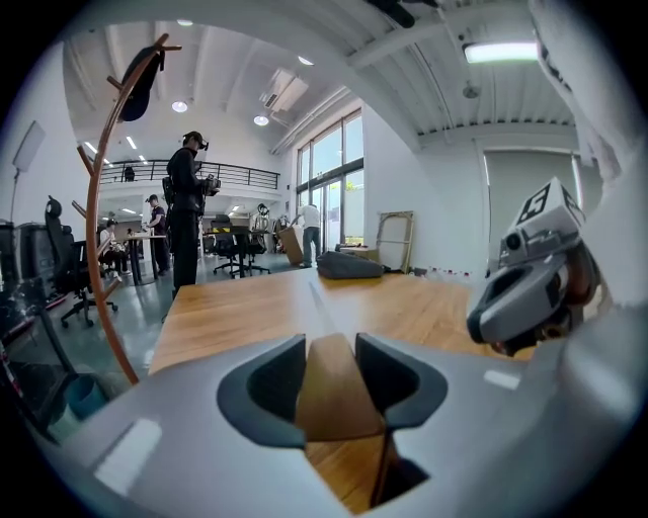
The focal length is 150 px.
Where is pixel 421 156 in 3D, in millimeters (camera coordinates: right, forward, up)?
(1699, 2184, 1847)

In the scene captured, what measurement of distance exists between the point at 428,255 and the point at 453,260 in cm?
40.6

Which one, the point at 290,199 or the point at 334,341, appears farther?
the point at 290,199

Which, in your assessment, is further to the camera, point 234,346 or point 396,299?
point 396,299

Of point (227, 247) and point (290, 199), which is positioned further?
point (290, 199)

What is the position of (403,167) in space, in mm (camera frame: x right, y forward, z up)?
(1452, 2478, 1743)

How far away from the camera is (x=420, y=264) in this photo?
94.95 inches

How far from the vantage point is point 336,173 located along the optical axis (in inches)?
162.68

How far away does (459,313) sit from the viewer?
13.48 inches

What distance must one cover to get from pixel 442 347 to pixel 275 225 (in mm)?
5807

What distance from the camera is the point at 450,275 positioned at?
2043 millimetres

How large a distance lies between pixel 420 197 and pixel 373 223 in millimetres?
1086

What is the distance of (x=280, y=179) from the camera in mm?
5957

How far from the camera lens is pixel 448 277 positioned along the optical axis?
2067 millimetres

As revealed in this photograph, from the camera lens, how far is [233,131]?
13.876 feet

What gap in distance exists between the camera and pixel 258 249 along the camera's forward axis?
2.370 m

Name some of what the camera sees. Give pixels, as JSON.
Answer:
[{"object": "person", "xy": [187, 207]}]

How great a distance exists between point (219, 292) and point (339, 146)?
5.069m
